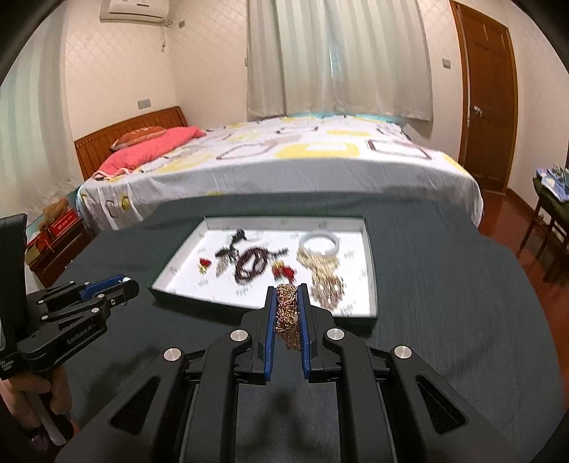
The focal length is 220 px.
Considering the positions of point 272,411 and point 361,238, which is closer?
point 272,411

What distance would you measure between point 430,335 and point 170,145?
1.65 metres

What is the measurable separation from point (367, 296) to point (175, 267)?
1.036 feet

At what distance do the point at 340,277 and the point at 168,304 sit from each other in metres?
0.27

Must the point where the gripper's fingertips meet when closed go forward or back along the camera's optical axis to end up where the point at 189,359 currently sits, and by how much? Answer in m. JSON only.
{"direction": "back", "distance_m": 0.061}

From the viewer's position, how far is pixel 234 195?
61.8cm

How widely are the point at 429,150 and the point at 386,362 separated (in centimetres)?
83.7

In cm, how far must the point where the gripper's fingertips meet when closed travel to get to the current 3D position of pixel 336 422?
14.8

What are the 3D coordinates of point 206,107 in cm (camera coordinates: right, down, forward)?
(-82.5, -134.3, 183.9)

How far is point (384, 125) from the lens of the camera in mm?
1223

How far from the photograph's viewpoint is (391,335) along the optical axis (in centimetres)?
22.0

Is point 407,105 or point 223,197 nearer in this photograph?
point 223,197

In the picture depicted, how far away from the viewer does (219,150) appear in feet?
2.90

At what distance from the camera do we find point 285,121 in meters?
1.47

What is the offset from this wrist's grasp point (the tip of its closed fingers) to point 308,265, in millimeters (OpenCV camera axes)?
(31, 3, 197)

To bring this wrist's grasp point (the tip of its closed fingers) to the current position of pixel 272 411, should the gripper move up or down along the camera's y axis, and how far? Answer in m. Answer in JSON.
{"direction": "down", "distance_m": 0.135}

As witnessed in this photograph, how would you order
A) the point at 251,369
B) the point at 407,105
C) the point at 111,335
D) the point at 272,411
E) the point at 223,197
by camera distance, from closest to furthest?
the point at 251,369
the point at 272,411
the point at 111,335
the point at 223,197
the point at 407,105

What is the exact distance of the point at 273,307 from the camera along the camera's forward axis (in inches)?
3.97

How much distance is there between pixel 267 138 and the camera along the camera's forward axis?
0.96 m

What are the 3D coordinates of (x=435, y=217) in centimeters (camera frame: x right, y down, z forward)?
(34.4, -4.9, 42.2)

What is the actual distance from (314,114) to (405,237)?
1.64 metres

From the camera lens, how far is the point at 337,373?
0.06m

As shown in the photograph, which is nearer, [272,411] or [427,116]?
[272,411]

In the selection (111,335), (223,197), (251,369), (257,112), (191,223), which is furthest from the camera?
(257,112)

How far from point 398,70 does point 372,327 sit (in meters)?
1.93

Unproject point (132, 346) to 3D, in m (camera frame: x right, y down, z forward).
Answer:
(-0.224, 0.156, 0.229)

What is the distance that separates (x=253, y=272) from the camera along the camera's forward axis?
0.33 m
